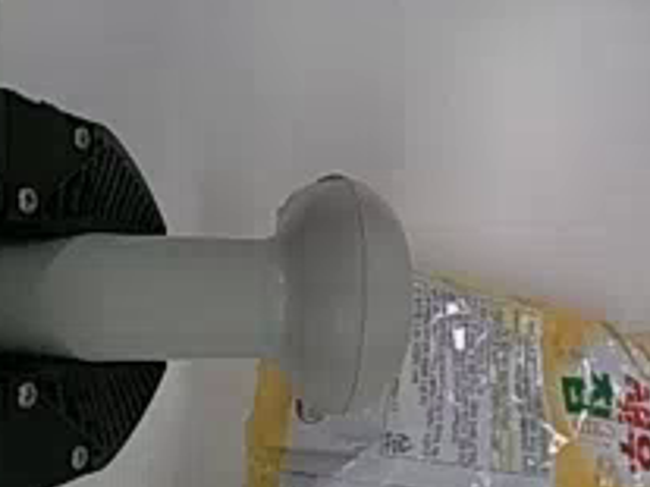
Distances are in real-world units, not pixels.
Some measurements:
As the crow flies, the spot at pixel (381, 105) to the spot at pixel (532, 1) is thirteen centimetres.
Judging by eye, the spot at pixel (61, 51) is thirty centimetres from the camera.
The camera sees the spot at pixel (569, 17) at a depth of forty-two centimetres.
The z-distance from the camera to the spot at pixel (381, 105) is thirty-six centimetres.
The direct distance between the spot at pixel (585, 45) and the spot at pixel (428, 42) works out to eleven centimetres.
